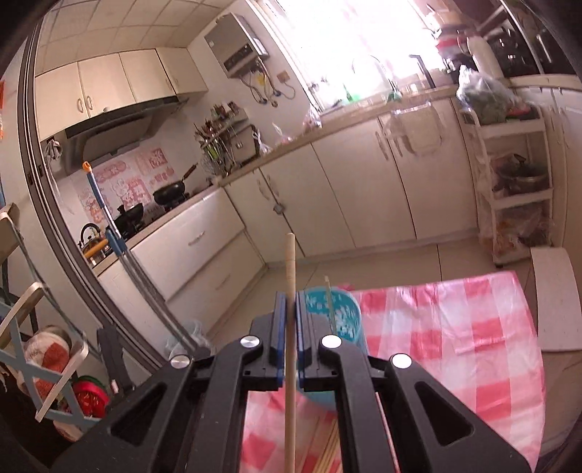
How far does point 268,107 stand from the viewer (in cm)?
152.7

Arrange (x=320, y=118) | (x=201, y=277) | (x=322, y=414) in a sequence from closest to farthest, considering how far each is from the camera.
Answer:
(x=322, y=414)
(x=201, y=277)
(x=320, y=118)

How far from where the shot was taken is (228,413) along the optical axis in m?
0.046

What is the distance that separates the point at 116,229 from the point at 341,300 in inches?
23.67

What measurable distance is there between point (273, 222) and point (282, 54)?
1285mm

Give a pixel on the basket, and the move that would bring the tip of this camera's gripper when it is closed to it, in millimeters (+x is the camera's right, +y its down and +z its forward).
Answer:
[338, 313], offset (62, 56, 152)

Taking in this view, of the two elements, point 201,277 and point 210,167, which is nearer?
point 201,277

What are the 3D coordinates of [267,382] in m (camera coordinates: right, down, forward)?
(-0.008, 0.049, 0.067)

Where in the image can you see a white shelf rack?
(517,182)

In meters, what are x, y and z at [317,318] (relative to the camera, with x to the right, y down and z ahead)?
(0.012, 0.034, 0.098)

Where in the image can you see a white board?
(556,294)

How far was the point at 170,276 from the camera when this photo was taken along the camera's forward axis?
3.481ft

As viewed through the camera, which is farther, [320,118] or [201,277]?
[320,118]

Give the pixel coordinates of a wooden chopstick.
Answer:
(290, 313)

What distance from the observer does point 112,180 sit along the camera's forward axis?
49.62 inches

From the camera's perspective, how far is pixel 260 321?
0.097 m

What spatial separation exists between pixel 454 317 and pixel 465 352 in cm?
7.4

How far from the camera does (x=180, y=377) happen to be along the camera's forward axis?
58 millimetres

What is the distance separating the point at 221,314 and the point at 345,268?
827mm

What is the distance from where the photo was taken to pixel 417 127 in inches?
26.53

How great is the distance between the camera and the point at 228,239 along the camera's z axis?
143.8 cm
